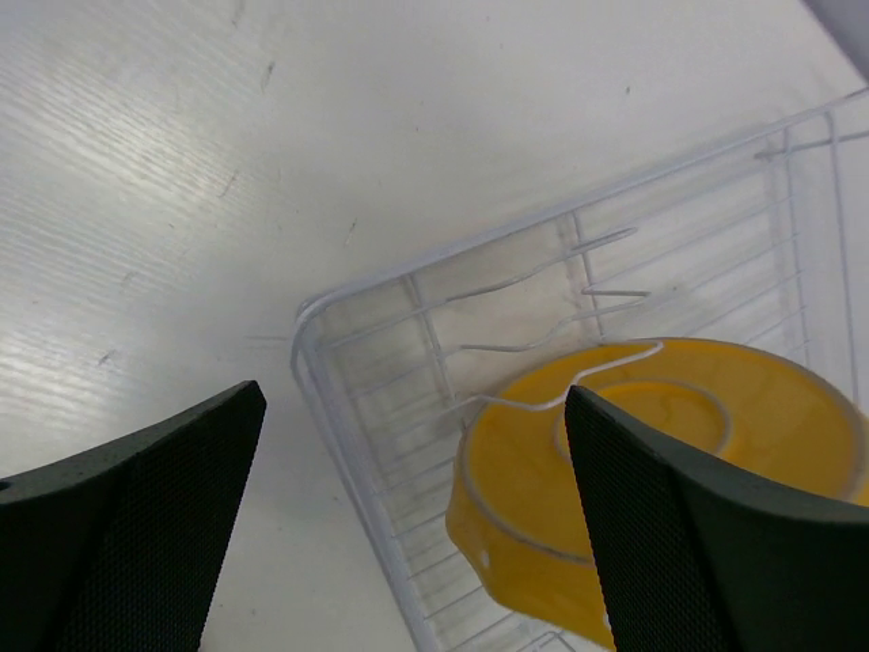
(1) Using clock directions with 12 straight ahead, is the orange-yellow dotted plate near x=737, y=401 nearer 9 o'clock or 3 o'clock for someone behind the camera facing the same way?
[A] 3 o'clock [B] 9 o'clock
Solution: A
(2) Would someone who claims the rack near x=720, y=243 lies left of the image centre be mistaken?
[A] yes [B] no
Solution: A
